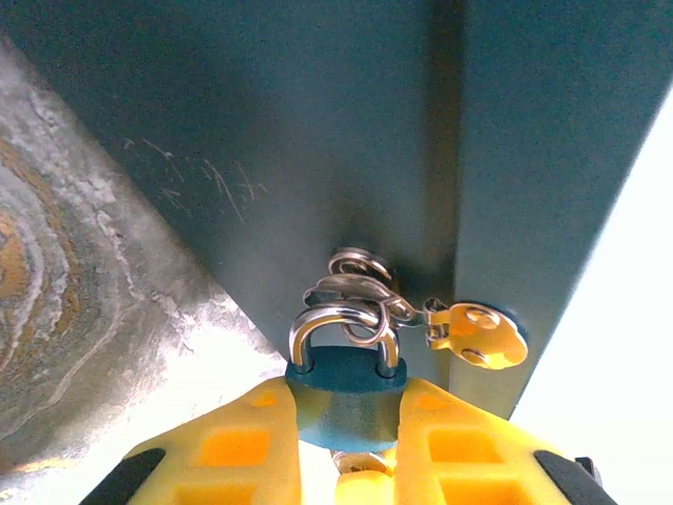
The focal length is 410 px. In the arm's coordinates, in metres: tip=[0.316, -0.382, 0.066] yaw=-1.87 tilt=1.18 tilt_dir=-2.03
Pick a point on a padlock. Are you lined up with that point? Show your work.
Padlock: at (346, 377)
Spot straight below the gripper: (182, 346)
Error right in the image ≈ -0.002 m
Error up in the image ≈ 0.013 m (measured parallel to the ground, though from here the point appears below the landing spot)
Image right, in the arm's axes = (cos(yaw), sin(yaw)) = (cos(-1.87), sin(-1.87)) = (-0.295, -0.956)
Image up, in the arm's axes = (-sin(yaw), cos(yaw)) = (0.956, -0.295)
Move = error right × image right + error up × image up = -0.002 × (-0.295, -0.956) + 0.013 × (0.956, -0.295) = (0.013, -0.002) m
Target = tip + move = (0.316, -0.382) + (0.013, -0.002) = (0.329, -0.384) m
Length of the move = √(0.013² + (-0.002)²) = 0.013 m
Lined up (within 0.02 m)? 0.013 < 0.02, so yes
